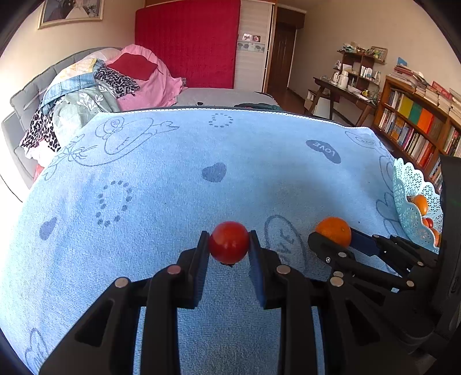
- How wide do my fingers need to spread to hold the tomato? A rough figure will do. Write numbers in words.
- twenty-seven millimetres
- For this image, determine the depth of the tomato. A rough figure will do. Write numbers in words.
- one hundred six millimetres
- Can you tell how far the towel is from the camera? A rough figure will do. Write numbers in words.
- one hundred eighty-seven millimetres
